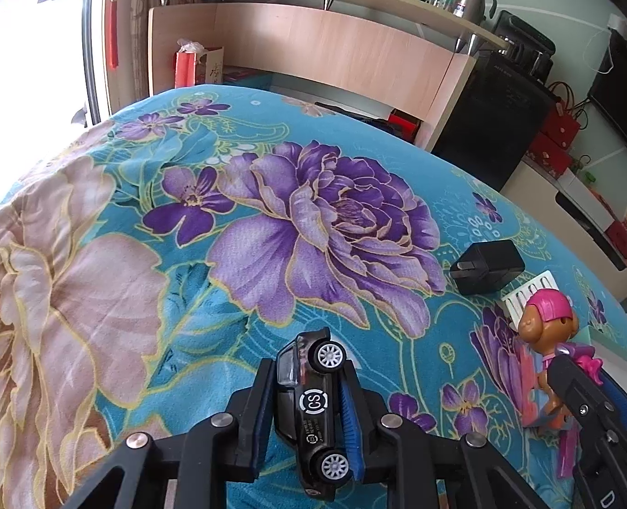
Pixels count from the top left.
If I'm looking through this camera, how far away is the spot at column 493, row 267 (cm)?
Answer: 17.2 centimeters
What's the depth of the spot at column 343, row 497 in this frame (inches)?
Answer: 3.6 inches
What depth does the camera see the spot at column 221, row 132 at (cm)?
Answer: 26.5 centimeters
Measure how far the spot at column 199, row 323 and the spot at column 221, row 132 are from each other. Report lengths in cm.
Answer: 21.3 centimeters
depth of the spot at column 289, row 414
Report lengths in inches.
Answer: 3.6 inches
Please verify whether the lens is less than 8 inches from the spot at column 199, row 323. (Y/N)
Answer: Y
